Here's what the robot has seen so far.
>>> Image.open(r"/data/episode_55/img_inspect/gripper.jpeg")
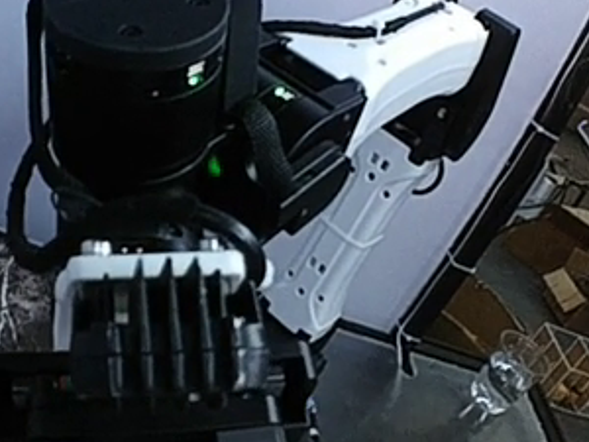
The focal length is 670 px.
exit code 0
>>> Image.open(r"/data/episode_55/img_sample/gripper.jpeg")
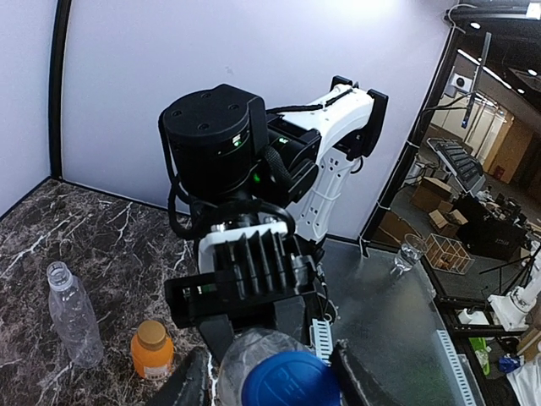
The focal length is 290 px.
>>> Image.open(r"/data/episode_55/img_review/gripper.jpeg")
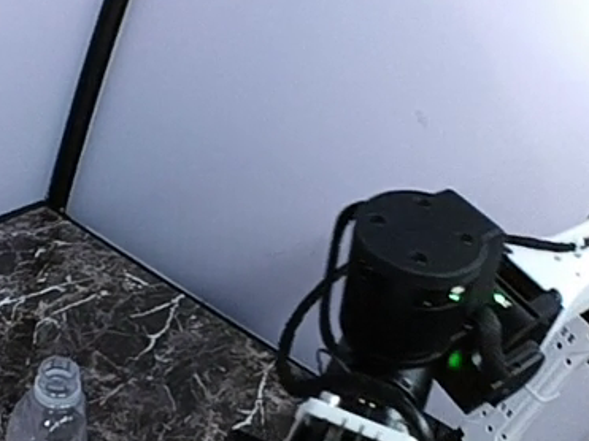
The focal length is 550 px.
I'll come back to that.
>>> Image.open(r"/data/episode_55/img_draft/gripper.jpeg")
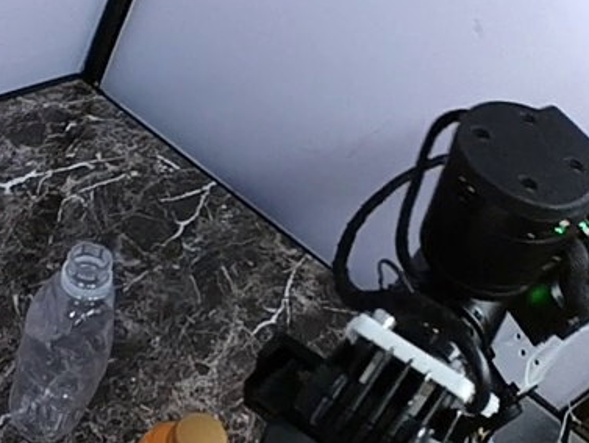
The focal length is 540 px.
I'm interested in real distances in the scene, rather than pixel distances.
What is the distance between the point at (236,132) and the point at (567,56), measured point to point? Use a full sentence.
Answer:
The straight-line distance between the point at (236,132) and the point at (567,56) is 50.6 cm.
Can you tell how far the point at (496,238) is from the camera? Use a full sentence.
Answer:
The z-distance from the camera to the point at (496,238) is 18.3 cm.
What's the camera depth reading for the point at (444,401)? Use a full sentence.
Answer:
From the lens, the point at (444,401) is about 12.1 cm away.
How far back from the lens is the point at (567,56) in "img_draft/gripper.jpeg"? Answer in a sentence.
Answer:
The distance from the camera to the point at (567,56) in "img_draft/gripper.jpeg" comes out to 61.0 cm.
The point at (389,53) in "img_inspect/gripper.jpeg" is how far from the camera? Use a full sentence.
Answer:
The distance between the lens and the point at (389,53) in "img_inspect/gripper.jpeg" is 35.4 cm.
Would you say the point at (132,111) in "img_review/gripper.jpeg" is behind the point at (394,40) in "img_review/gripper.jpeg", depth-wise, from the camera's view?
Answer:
Yes.
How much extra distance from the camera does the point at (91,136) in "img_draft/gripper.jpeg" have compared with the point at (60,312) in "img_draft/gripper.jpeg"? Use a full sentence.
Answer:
The depth of the point at (91,136) in "img_draft/gripper.jpeg" exceeds that of the point at (60,312) in "img_draft/gripper.jpeg" by 42.3 cm.
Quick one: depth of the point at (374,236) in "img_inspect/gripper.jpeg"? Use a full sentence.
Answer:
Seen from the camera, the point at (374,236) in "img_inspect/gripper.jpeg" lies at a depth of 54.3 cm.
